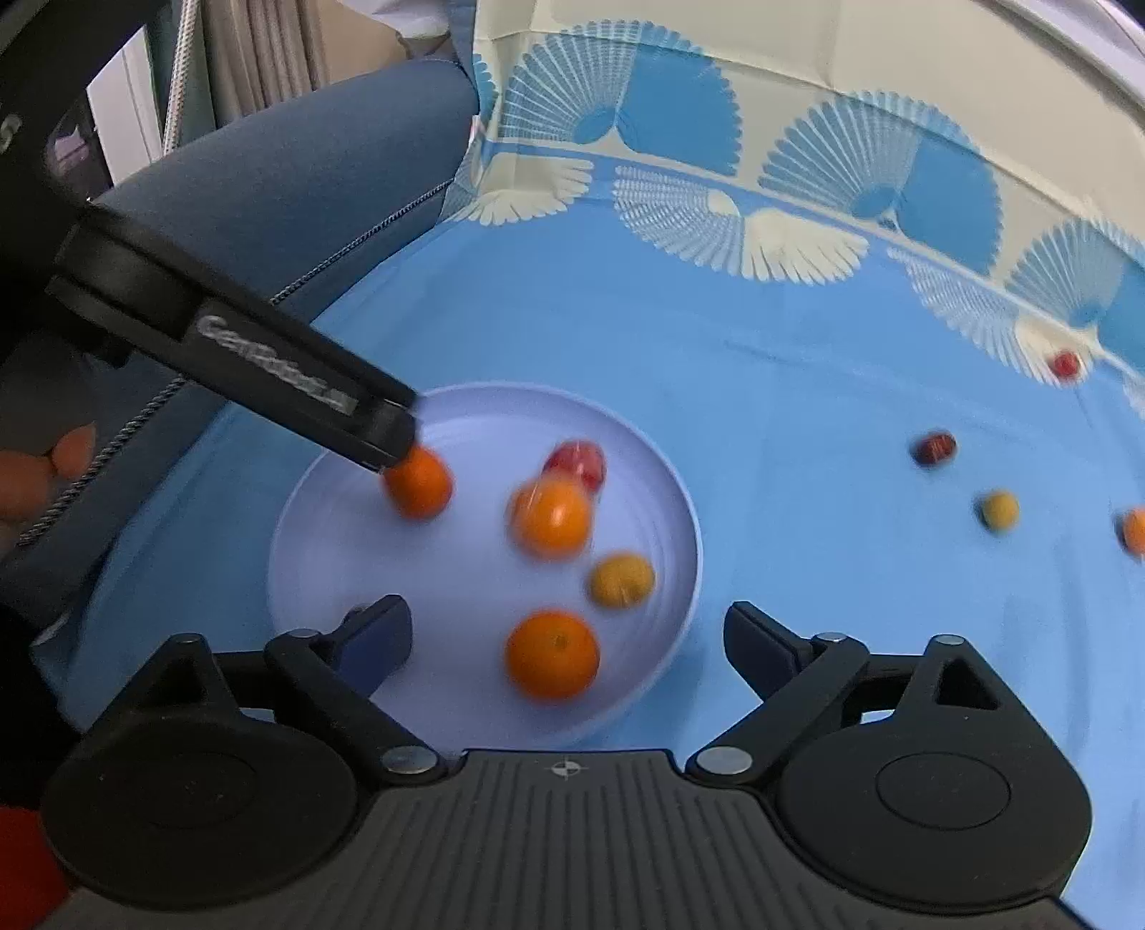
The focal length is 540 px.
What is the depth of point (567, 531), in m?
0.23
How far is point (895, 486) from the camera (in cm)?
27.7
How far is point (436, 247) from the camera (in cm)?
44.9
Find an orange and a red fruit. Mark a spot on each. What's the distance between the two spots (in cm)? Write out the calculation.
Orange: at (550, 650), depth ≈ 19.5 cm
Red fruit: at (578, 456), depth ≈ 26.3 cm
Gap across the image ≈ 7.7 cm
Depth gap = 26.3 - 19.5 = 6.8 cm
Total distance = √(gap across the image² + depth gap²) = √(7.7² + 6.8²) = 10.3 cm
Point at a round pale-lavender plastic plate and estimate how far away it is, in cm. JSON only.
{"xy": [343, 550], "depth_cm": 24.5}
